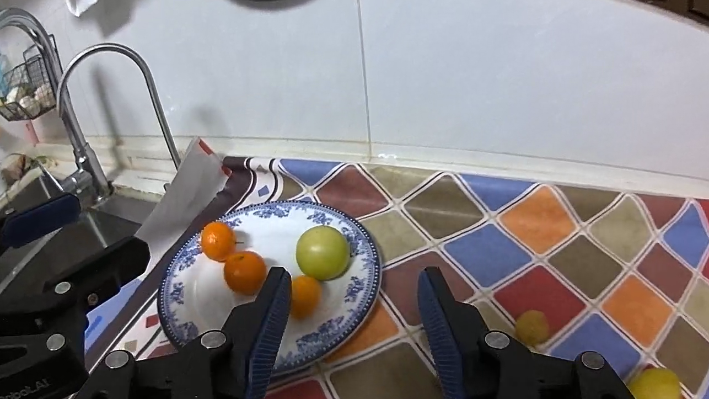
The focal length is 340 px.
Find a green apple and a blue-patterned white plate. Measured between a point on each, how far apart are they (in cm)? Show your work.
Green apple: pixel (323, 250), depth ≈ 28.7 cm
Blue-patterned white plate: pixel (194, 303), depth ≈ 27.8 cm
Offset across the image ≈ 13.4 cm
Depth offset = 28.7 − 27.8 = 0.9 cm
Total distance = √(offset across the image² + depth offset²) = √(13.4² + 0.9²) = 13.4 cm
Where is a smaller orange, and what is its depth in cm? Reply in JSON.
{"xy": [243, 267], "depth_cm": 27.8}
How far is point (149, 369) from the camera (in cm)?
6.5
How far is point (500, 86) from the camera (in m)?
0.310
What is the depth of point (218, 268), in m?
0.319
